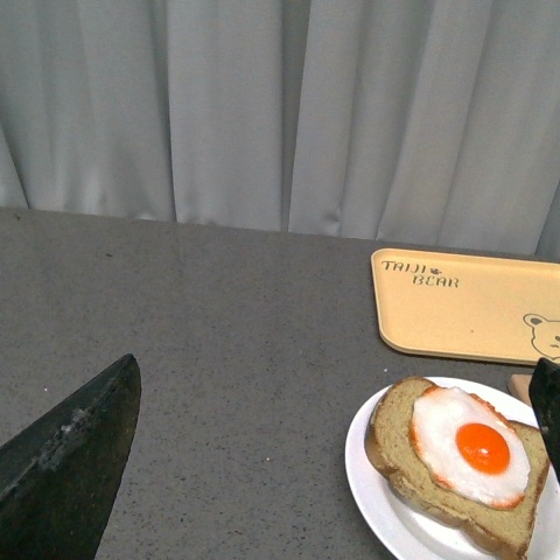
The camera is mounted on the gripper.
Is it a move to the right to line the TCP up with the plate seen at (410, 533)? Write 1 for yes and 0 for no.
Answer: 1
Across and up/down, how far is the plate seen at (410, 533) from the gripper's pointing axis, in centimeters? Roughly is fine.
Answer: 8 cm to the right, 25 cm down.
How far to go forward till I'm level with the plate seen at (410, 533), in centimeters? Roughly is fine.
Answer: 12 cm.
